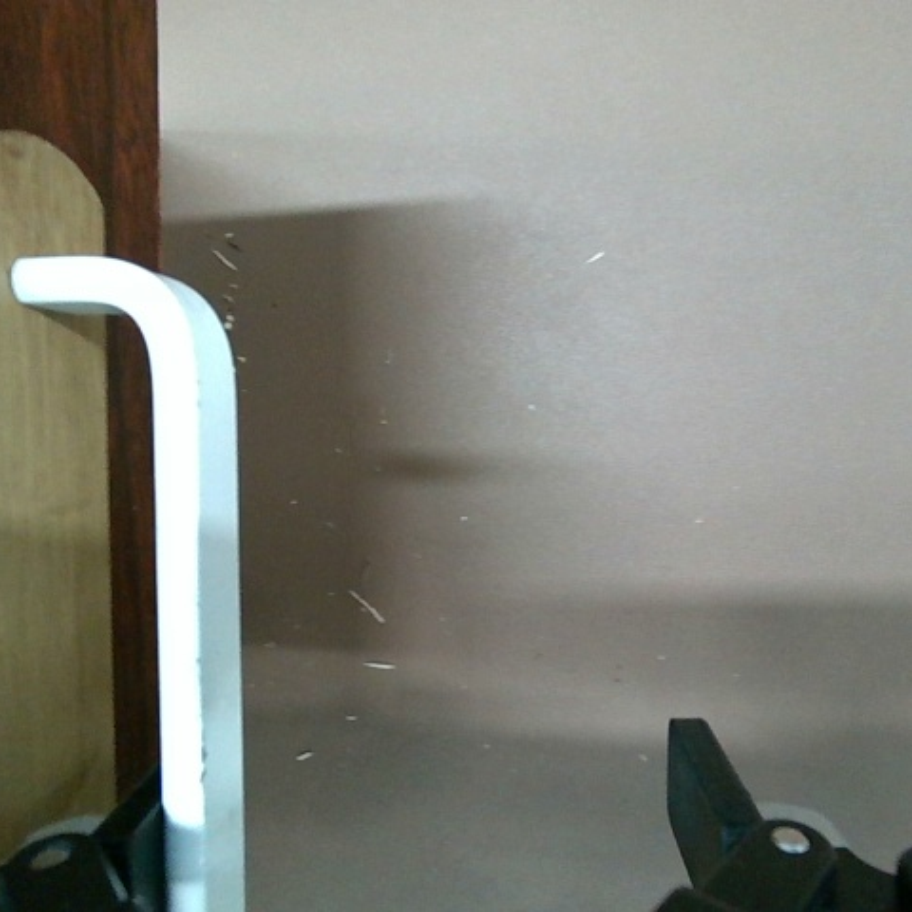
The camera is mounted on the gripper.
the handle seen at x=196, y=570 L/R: Left.
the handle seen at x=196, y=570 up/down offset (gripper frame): Up by 0.050 m.
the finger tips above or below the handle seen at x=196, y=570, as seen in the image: Below.
